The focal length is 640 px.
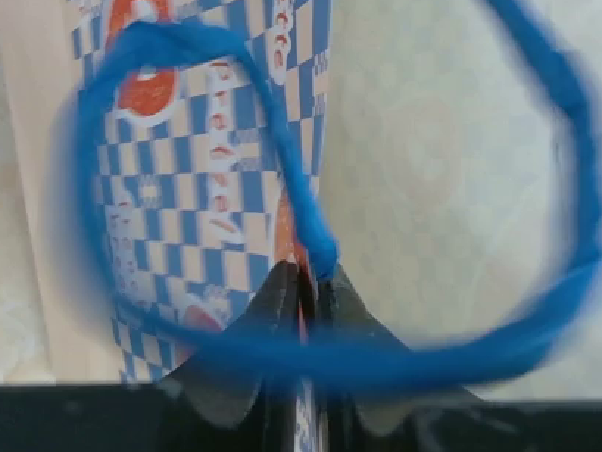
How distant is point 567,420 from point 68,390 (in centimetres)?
2.6

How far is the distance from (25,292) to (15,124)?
0.321ft

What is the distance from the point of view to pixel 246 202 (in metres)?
0.17

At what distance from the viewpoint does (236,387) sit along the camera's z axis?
0.257 feet

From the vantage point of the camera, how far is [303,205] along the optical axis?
144mm

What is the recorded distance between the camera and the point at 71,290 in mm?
365

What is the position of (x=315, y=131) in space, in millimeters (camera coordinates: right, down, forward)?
(3, -22, 147)

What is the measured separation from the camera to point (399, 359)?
0.289 feet

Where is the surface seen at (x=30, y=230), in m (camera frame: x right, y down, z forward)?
(-0.158, 0.002, 0.373)

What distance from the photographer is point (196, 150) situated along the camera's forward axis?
185mm

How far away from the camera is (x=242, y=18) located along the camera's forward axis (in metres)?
0.16

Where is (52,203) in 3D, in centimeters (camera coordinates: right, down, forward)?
(-14.0, -1.3, 35.8)

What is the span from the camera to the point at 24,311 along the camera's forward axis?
376mm

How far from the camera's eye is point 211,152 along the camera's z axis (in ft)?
0.59
